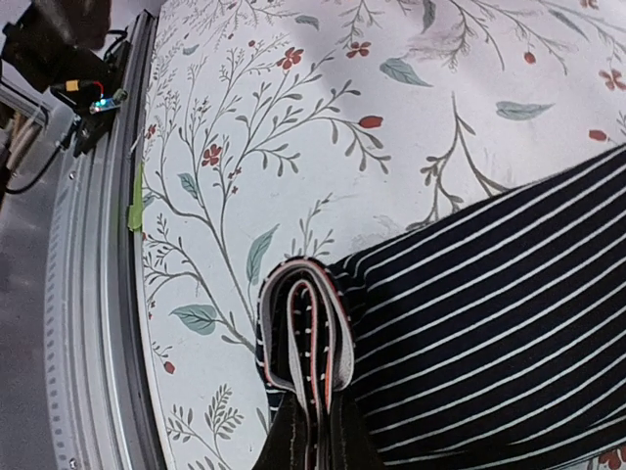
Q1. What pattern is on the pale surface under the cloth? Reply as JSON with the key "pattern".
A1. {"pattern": "floral"}

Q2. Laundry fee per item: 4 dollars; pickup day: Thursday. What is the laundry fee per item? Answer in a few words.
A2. 4 dollars

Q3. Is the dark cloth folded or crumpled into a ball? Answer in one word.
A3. Folded

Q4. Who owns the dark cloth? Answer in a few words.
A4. Can't tell from the photo.

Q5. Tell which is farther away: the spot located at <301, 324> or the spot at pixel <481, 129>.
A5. the spot at pixel <481, 129>

